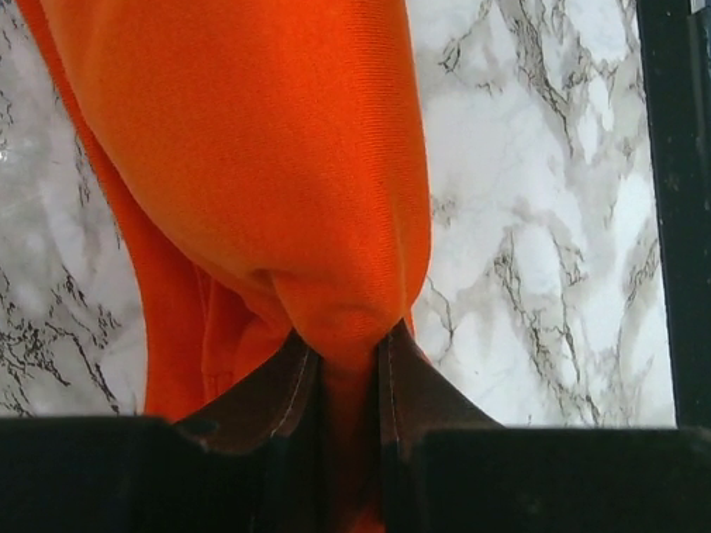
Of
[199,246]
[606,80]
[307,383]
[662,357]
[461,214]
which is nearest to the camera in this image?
[307,383]

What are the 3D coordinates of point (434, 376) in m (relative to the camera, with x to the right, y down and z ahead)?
(0.014, 0.020, 0.098)

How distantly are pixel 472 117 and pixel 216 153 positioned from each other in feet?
0.48

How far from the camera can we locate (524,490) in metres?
0.03

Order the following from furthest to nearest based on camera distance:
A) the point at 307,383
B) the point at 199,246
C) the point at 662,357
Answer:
the point at 662,357
the point at 199,246
the point at 307,383

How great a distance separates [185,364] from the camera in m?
0.16

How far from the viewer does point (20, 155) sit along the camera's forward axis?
15.5 cm

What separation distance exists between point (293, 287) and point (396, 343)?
0.03 metres

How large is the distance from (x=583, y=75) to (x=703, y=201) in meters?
0.12

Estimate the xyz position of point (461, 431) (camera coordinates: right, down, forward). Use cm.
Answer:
(0.6, 1.0, 3.3)

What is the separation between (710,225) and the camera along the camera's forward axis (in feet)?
1.04

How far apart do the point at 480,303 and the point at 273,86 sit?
0.525ft

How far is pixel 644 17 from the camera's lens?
0.27m

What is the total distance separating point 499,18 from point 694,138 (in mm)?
154

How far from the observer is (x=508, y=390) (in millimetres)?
250

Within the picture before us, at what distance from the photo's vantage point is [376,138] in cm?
10.6

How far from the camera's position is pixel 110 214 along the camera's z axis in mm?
167

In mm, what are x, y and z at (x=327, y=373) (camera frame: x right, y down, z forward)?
(-6, 21, 111)

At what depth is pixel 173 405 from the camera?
164 millimetres

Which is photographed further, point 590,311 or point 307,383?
point 590,311

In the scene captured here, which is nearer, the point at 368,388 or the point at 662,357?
the point at 368,388

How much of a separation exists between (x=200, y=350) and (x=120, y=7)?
0.09m

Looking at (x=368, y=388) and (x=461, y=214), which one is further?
(x=461, y=214)
